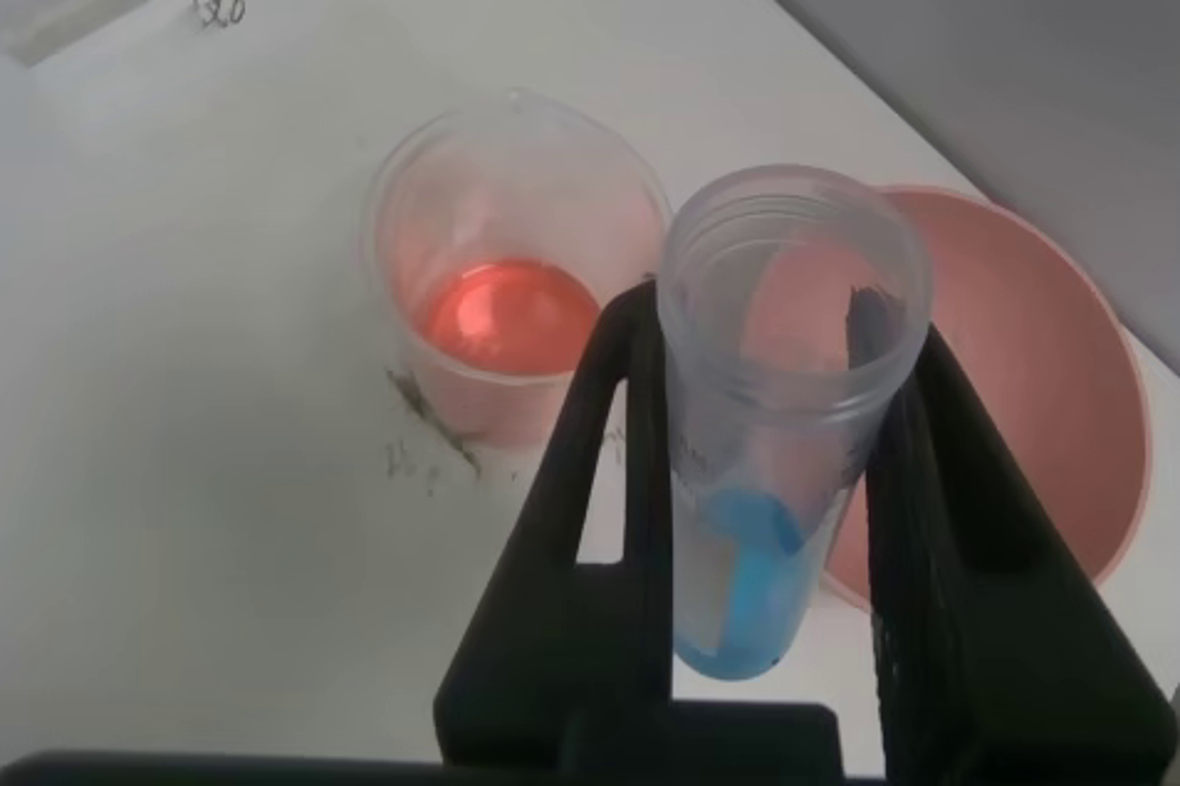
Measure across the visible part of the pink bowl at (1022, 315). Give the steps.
Actual size ≈ 12.5 cm
Edge pixels: (949, 192), (1139, 513)
Size in the image = √((1139 − 949)² + (513 − 192)²) = 373 px
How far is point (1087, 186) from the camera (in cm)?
34.1
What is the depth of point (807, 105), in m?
0.371
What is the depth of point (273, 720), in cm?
24.9
